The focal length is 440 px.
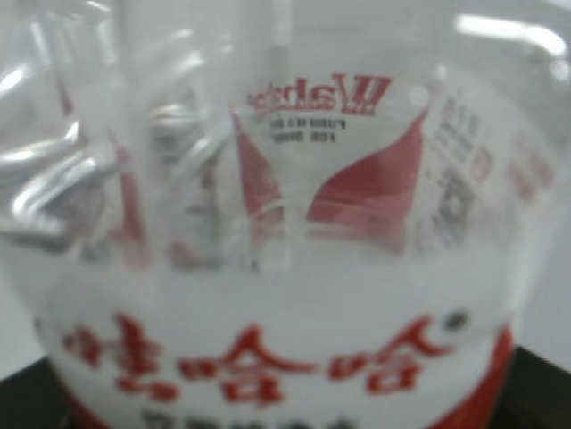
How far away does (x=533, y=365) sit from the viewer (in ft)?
0.23

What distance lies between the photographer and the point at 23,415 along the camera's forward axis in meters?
0.06

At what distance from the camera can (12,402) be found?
2.42 inches

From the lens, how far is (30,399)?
6.2cm

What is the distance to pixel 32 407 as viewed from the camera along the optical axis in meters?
0.06

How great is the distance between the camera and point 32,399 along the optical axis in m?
0.06
